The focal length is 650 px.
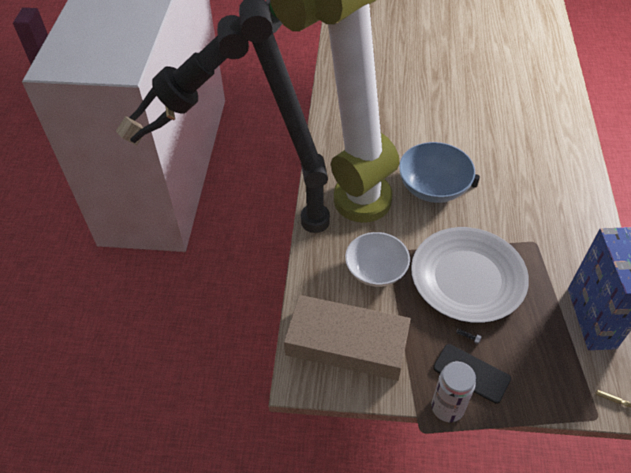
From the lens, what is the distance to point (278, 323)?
2.098 m

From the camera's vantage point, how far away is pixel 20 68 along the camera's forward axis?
2.917m

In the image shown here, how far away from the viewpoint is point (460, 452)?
183.6cm

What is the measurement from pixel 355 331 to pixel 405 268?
7.85 inches

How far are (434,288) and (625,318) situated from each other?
0.380 m

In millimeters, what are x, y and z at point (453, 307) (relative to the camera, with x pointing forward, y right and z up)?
(1386, 293, -151)

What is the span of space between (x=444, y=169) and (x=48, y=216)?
1500mm

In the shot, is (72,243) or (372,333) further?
(72,243)

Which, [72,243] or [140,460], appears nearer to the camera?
[140,460]

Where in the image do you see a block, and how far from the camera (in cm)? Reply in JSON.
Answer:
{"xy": [128, 129], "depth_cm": 122.6}

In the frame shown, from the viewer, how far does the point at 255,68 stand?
289.3 centimetres

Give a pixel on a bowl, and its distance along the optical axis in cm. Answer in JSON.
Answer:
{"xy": [436, 171], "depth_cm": 163.7}

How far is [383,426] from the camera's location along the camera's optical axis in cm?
188.5

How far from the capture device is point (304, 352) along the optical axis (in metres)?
1.304

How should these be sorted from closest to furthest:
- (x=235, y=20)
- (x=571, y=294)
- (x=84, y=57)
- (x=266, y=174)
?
1. (x=235, y=20)
2. (x=571, y=294)
3. (x=84, y=57)
4. (x=266, y=174)

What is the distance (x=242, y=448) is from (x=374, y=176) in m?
0.902

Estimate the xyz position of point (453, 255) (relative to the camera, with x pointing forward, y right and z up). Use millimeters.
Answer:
(1478, 311, -44)

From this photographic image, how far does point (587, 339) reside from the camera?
52.52 inches

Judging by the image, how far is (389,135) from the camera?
1.728m
